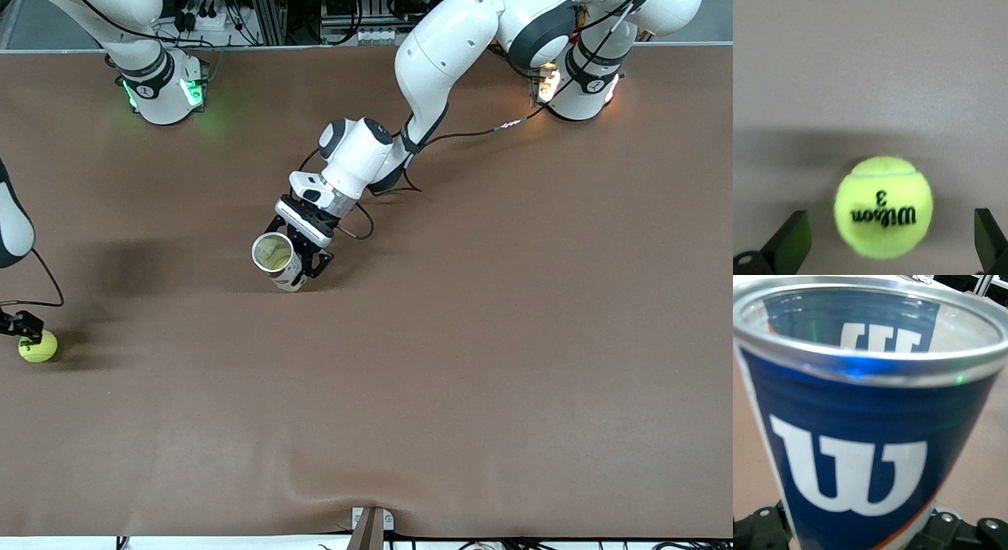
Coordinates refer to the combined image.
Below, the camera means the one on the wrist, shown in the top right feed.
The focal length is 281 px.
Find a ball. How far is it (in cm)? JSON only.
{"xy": [884, 207], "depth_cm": 16.8}
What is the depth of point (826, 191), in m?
0.224
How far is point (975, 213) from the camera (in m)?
0.145
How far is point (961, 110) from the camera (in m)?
0.236
